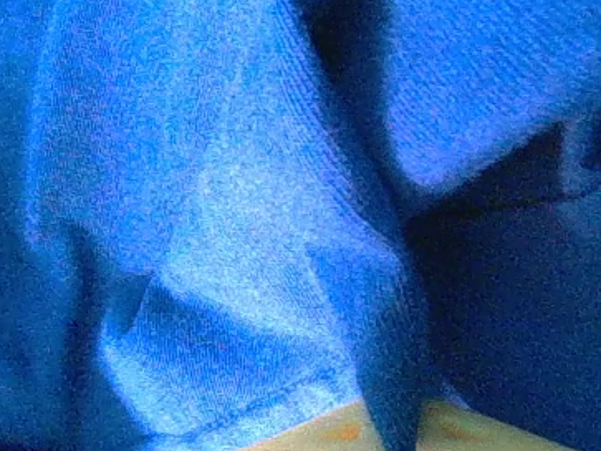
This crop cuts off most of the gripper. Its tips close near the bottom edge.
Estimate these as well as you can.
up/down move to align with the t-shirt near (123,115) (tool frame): 2.4cm up
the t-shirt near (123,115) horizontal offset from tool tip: 6.1cm left
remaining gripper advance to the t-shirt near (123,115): 6.7cm
